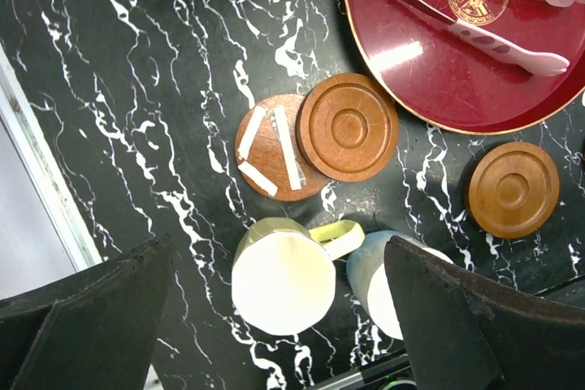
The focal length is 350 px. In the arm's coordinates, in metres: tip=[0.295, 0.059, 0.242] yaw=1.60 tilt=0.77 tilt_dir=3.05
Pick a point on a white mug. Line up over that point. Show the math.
White mug: pixel (284, 272)
Where the gripper would land: (257, 190)
Gap right in the image ≈ 0.016 m
Gap up in the image ≈ -0.054 m
Image right, in the arm's axes = (cos(yaw), sin(yaw)) = (cos(1.60), sin(1.60)) = (-0.029, 1.000)
Image up, in the arm's axes = (-sin(yaw), cos(yaw)) = (-1.000, -0.029)
Move = gap right · image right + gap up · image up = 0.016 · (-0.029, 1.000) + (-0.054) · (-1.000, -0.029) = (0.054, 0.018) m
Goal = tip + move = (0.295, 0.059) + (0.054, 0.018) = (0.349, 0.077) m
Length of the move = √(0.054² + 0.018²) = 0.057 m
Lined up already (within 0.02 m)? 0.057 ≥ 0.02, so no
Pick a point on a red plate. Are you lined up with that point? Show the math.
Red plate: pixel (471, 93)
Where the gripper would land: (257, 190)
Gap right in the image ≈ 0.232 m
Gap up in the image ≈ 0.104 m
Image right, in the arm's axes = (cos(yaw), sin(yaw)) = (cos(1.60), sin(1.60)) = (-0.029, 1.000)
Image up, in the arm's axes = (-sin(yaw), cos(yaw)) = (-1.000, -0.029)
Move = gap right · image right + gap up · image up = 0.232 · (-0.029, 1.000) + 0.104 · (-1.000, -0.029) = (-0.111, 0.229) m
Goal = tip + move = (0.295, 0.059) + (-0.111, 0.229) = (0.184, 0.288) m
Length of the move = √((-0.111)² + 0.229²) = 0.254 m
Lined up (within 0.02 m)? 0.254 ≥ 0.02, so no
